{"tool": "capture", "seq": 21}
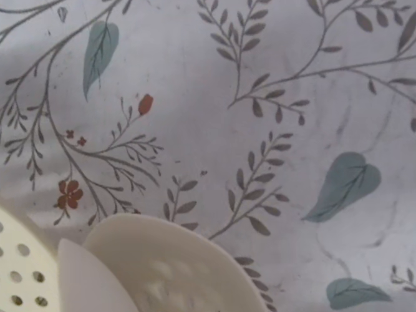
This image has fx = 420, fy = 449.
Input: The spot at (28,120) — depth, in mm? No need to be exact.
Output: 196 mm.
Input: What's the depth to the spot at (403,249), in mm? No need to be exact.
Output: 164 mm.
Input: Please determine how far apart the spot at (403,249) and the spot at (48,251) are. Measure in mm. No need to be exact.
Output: 137 mm.
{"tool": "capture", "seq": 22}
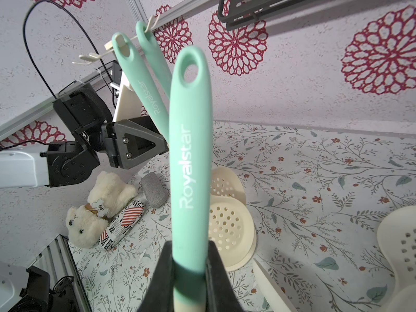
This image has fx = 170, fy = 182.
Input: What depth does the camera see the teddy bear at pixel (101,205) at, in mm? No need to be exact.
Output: 528 mm.
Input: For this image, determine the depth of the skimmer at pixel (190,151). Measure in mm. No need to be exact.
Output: 65 mm.
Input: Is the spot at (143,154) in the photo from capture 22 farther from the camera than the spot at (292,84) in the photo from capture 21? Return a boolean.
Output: True
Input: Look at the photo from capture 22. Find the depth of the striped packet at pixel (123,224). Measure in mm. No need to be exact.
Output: 503 mm.
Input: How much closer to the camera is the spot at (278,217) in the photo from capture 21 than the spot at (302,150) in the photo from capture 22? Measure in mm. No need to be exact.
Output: 363 mm.
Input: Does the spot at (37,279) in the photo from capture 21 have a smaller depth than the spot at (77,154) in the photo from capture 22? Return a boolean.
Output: True
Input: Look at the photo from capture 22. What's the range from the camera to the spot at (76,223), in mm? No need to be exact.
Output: 490 mm.
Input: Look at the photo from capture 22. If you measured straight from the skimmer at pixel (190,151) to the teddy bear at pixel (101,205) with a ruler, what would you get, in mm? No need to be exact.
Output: 592 mm.
